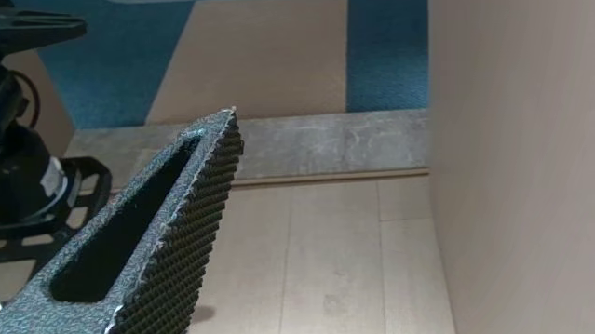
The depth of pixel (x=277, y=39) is 74.1 in.
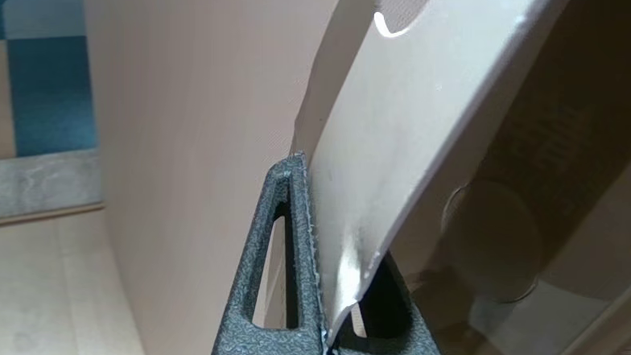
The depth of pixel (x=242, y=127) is 13.3 in.
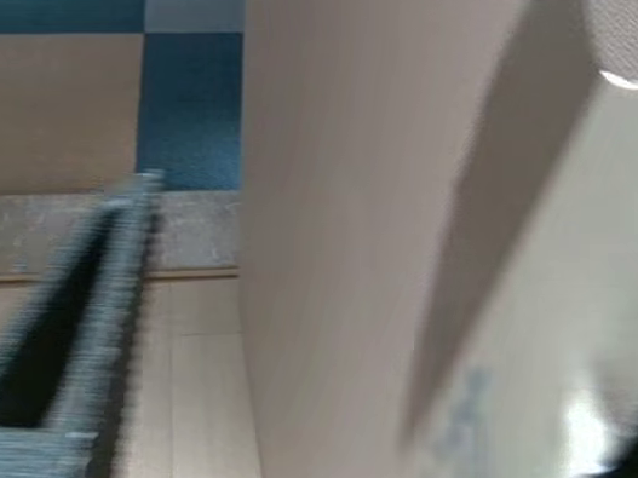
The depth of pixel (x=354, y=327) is 19.0 in.
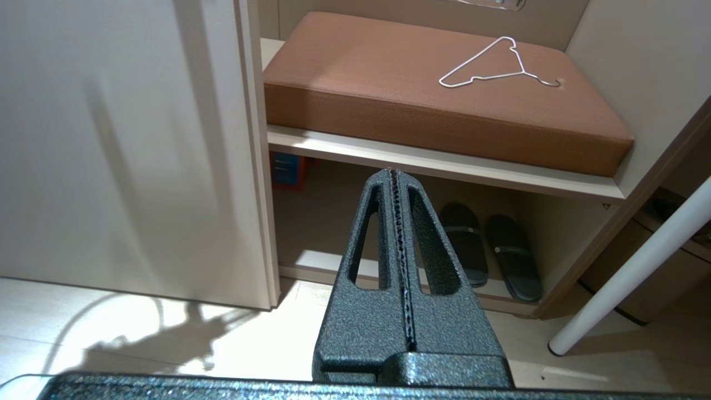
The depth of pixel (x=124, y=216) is 26.7 in.
